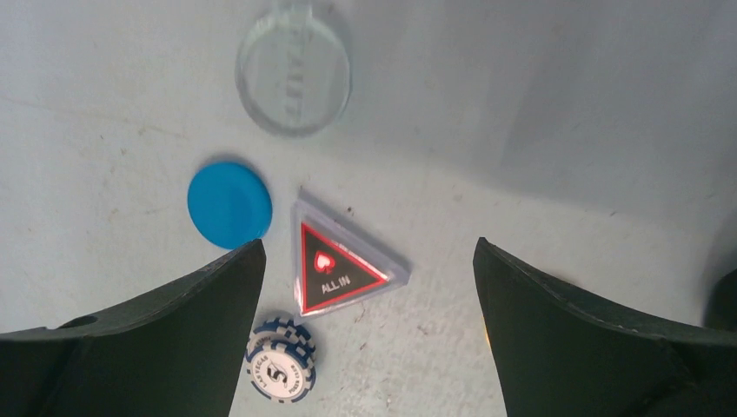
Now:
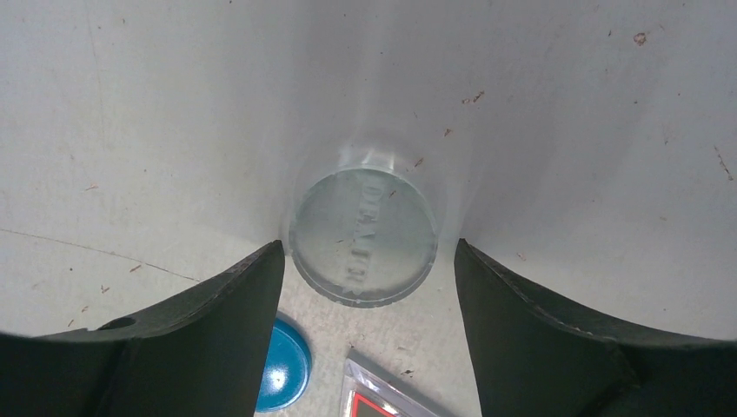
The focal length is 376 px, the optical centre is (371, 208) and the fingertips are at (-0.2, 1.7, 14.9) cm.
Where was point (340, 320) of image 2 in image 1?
[289, 161]
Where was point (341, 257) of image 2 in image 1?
[280, 100]
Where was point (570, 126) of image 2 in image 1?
out of view
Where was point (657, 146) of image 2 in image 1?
out of view
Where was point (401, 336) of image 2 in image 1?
[339, 175]
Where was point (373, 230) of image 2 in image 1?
[300, 72]
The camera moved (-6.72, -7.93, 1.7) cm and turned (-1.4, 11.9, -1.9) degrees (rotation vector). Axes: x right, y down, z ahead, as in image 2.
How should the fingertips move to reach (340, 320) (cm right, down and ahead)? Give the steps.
Same point in image 1: (289, 161)
Lens distortion: small
Corrected for the turn = (289, 161) rotated by (1.4, -11.9, 1.9) degrees = (203, 144)
Parallax in y = 144 - 320 = -176 px
Pixels from centre = 144 - 208 = -64 px
Depth = (focal length * move down - pixels from centre * move ahead) / parallax = (376 * (-7.93) - (-64) * 1.7) / (-176) = (-2981.68 - (-108.8)) / (-176) = -2872.88 / (-176) = 16.3 cm
Right of the camera = (x - centre x) * depth / focal length = (340 - 371) * 16.3 / 376 = -1.3 cm
Down from the camera = (y - centre y) * depth / focal length = (320 - 208) * 16.3 / 376 = 4.9 cm
Offset = (right, down, depth) - fingertips = (-1.3, 4.9, 16.3) - (-0.2, 1.7, 14.9) = (-1.1, 3.2, 1.4) cm
Is that point where the fingertips would close? no
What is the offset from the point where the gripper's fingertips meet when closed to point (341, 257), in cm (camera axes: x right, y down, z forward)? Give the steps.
Same point in image 1: (280, 100)
Lens distortion: small
Corrected for the turn = (280, 100) rotated by (1.4, -11.9, 1.9) degrees = (195, 77)
Parallax in y = 77 - 257 = -180 px
Pixels from centre = 77 - 208 = -131 px
Depth = (focal length * move down - pixels from centre * move ahead) / parallax = (376 * (-7.93) - (-131) * 1.7) / (-180) = (-2981.68 - (-222.7)) / (-180) = -2758.98 / (-180) = 15.3 cm
Right of the camera = (x - centre x) * depth / focal length = (341 - 371) * 15.3 / 376 = -1.2 cm
Down from the camera = (y - centre y) * depth / focal length = (257 - 208) * 15.3 / 376 = 2.0 cm
Offset = (right, down, depth) - fingertips = (-1.2, 2.0, 15.3) - (-0.2, 1.7, 14.9) = (-1.0, 0.3, 0.4) cm
Is that point where the fingertips would close? yes
